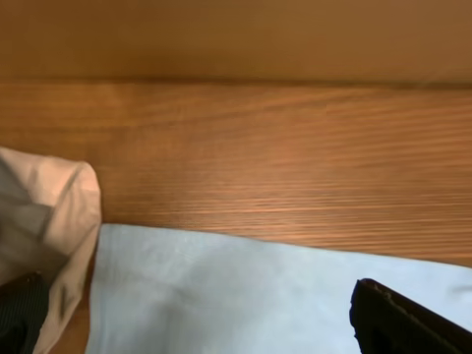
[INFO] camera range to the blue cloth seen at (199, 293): 0.25 m.
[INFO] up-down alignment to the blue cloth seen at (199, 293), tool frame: 0.12 m down.
